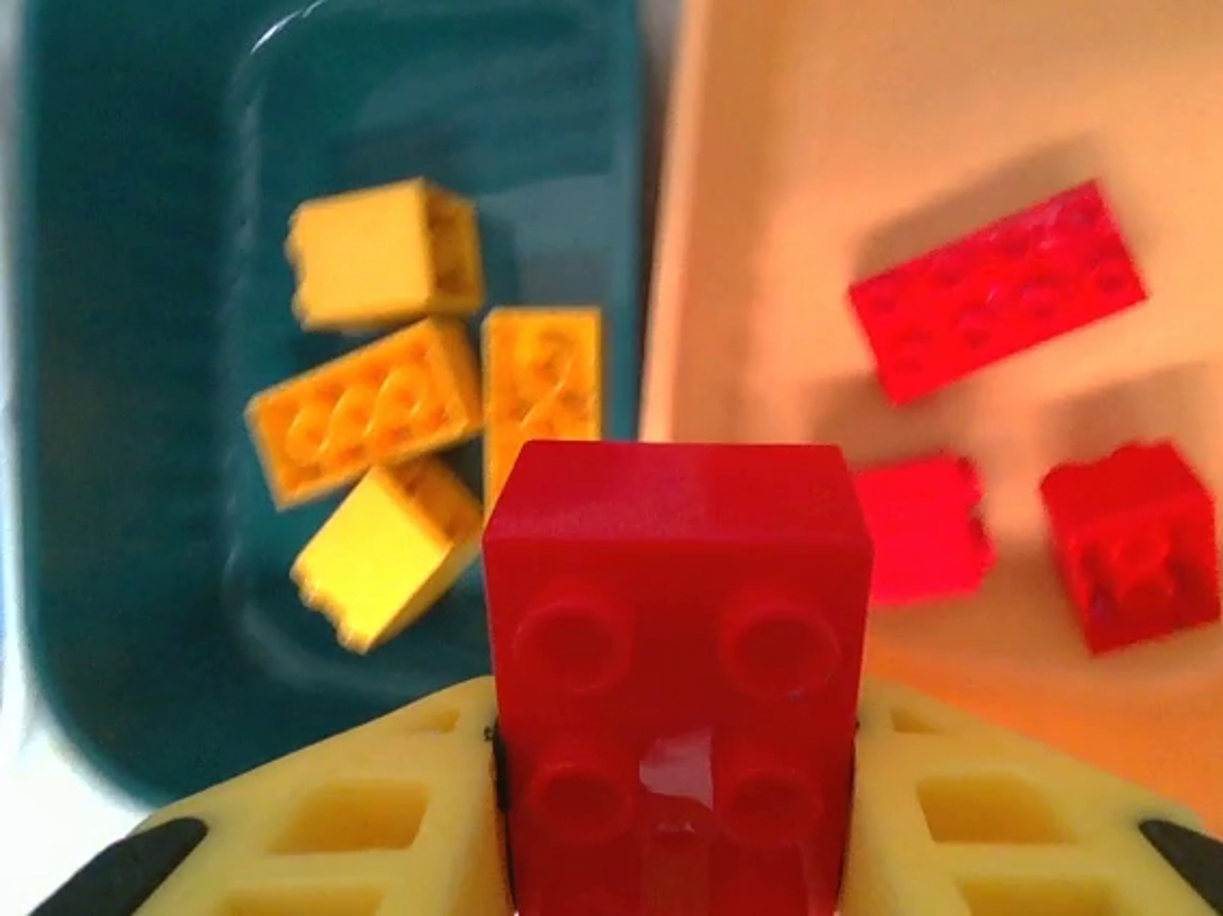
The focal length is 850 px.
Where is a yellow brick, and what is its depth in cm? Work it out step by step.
Position in the image: (398, 398)
Opposite edges: (347, 354), (387, 462)
Apparent size = sqrt((387 - 347)^2 + (462 - 354)^2) = 115 px
True size ≈ 3.3 cm
Depth = focal length * true size / apparent size = 850 * 3.3 / 115 = 24.4 cm
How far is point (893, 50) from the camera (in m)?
0.22
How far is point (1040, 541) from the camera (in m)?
0.22
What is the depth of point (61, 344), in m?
0.23
